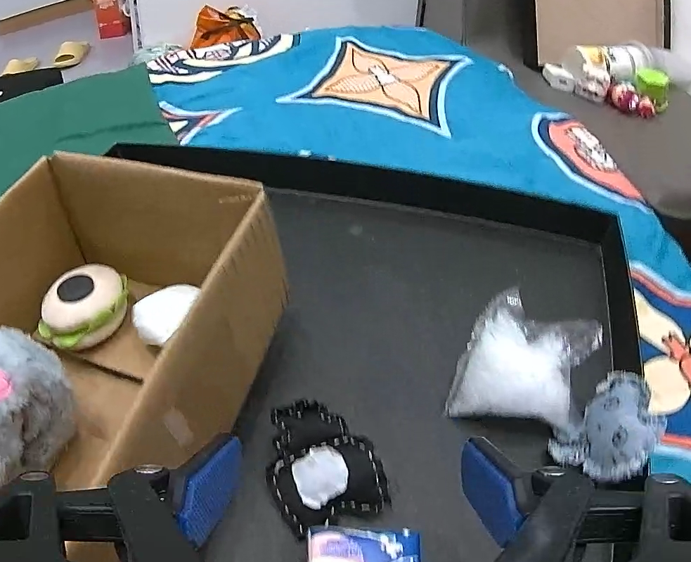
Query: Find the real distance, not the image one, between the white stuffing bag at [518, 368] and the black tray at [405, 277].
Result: ~0.113 m.
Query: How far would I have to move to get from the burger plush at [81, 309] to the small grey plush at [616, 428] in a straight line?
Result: ~0.306 m.
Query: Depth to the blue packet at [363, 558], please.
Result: ~0.211 m.
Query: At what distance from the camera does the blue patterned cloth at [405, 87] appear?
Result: ~0.566 m.
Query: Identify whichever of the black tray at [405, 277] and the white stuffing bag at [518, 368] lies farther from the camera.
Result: The black tray.
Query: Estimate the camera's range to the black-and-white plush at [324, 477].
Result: ~0.241 m.
